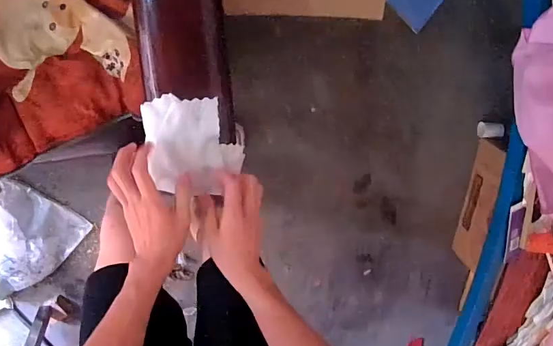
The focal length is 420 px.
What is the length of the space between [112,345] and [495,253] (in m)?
0.84

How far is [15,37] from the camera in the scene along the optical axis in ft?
1.93

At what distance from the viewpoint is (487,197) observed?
1310 mm

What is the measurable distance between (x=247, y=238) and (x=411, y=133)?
857 mm

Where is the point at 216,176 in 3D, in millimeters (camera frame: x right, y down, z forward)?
(-83, 4, 574)

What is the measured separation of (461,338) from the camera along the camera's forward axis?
0.98 m

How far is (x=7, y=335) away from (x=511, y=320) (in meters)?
1.67

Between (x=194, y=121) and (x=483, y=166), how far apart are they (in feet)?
3.60

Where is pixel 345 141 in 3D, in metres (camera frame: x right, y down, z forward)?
(0.203, -0.092, 1.218)

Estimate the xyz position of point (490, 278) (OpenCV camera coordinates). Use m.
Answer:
(0.536, 0.253, 0.912)

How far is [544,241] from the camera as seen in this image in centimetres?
78.2

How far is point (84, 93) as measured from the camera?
0.65m

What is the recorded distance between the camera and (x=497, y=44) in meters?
1.12

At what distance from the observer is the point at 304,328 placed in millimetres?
492

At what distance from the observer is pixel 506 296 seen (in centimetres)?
93.5

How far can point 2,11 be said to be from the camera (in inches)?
22.33
